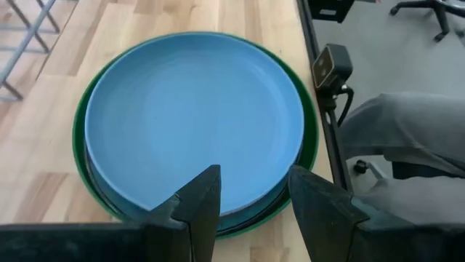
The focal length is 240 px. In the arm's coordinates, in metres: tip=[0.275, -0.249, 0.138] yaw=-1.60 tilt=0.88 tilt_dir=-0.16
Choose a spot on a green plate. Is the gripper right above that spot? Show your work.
Green plate: pixel (307, 156)
Going straight down, the gripper lands at: (232, 210)
Error right in the image ≈ 0.079 m
Error up in the image ≈ 0.060 m
Image right, in the arm's axes = (cos(yaw), sin(yaw)) = (cos(-1.60), sin(-1.60)) = (-0.029, -1.000)
Image up, in the arm's axes = (-sin(yaw), cos(yaw)) = (1.000, -0.029)
Move = error right × image right + error up × image up = 0.079 × (-0.029, -1.000) + 0.060 × (1.000, -0.029) = (0.058, -0.081) m
Target = tip + move = (0.275, -0.249) + (0.058, -0.081) = (0.333, -0.330) m
Distance to move = √(0.058² + (-0.081)²) = 0.100 m
Lined up (within 0.02 m)? 0.100 ≥ 0.02, so no
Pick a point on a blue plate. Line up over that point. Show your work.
Blue plate: pixel (194, 106)
Going straight down, the gripper lands at: (232, 210)
Error right in the image ≈ -0.038 m
Error up in the image ≈ 0.111 m
Image right, in the arm's axes = (cos(yaw), sin(yaw)) = (cos(-1.60), sin(-1.60)) = (-0.029, -1.000)
Image up, in the arm's axes = (-sin(yaw), cos(yaw)) = (1.000, -0.029)
Move = error right × image right + error up × image up = -0.038 × (-0.029, -1.000) + 0.111 × (1.000, -0.029) = (0.112, 0.035) m
Target = tip + move = (0.275, -0.249) + (0.112, 0.035) = (0.387, -0.214) m
Distance to move = √(0.112² + 0.035²) = 0.117 m
Lined up to begin with (within 0.02 m)? 0.117 ≥ 0.02, so no
